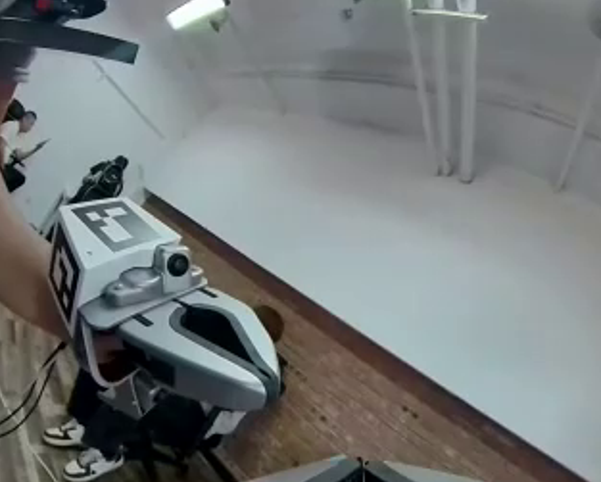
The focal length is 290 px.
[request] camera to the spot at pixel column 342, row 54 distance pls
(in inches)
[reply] 92.2
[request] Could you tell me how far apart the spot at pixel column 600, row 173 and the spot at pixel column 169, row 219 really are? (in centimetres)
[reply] 409.2
